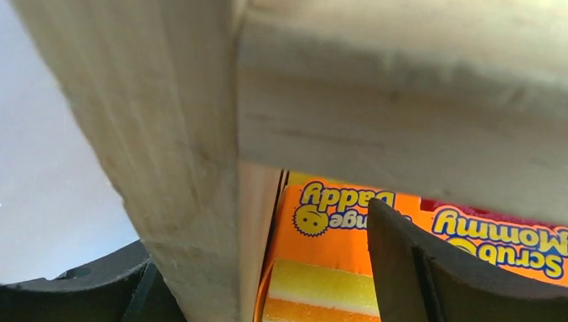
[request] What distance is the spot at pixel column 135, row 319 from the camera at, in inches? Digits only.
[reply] 2.9
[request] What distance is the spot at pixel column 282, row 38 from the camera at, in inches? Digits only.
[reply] 1.6
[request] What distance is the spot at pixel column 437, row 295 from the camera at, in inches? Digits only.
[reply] 2.9
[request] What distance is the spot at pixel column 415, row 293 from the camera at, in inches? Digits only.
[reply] 3.4
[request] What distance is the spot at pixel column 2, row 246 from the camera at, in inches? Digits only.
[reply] 12.2
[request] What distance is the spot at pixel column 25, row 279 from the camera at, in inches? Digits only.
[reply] 13.7
